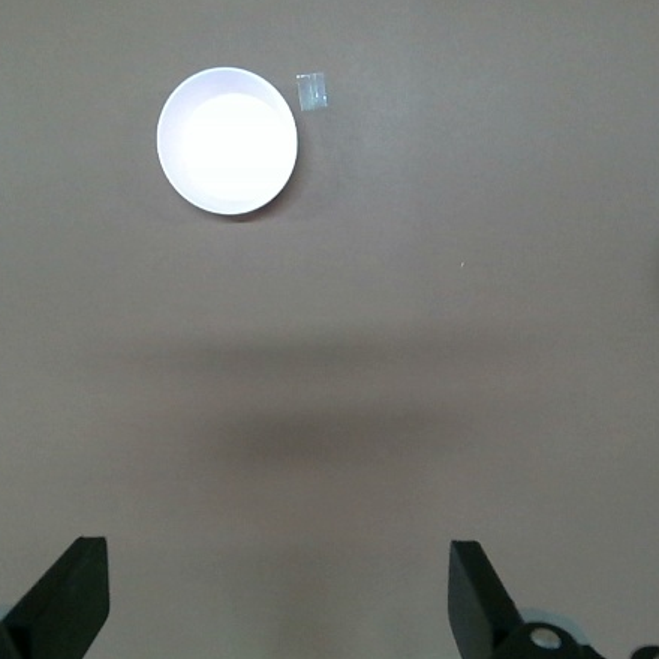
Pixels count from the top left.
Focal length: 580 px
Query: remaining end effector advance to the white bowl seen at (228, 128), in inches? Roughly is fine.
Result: 15 inches
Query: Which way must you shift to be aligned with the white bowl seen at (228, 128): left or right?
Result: left
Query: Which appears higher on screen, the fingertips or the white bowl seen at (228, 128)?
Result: the white bowl seen at (228, 128)
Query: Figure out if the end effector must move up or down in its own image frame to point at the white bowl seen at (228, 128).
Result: up
